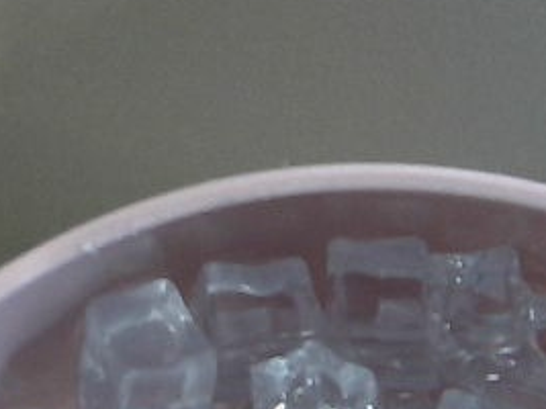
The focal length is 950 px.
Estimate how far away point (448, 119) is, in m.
0.227
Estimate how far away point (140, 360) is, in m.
0.185
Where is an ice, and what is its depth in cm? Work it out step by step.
Location: (146, 356)
Edges: (80, 370), (215, 370)
Size in pixels = 215 - 80 = 135 px
True size ≈ 2.7 cm
Distance = focal length * true size / size in pixels = 950 * 2.7 / 135 = 19.0 cm
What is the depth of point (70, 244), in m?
0.131
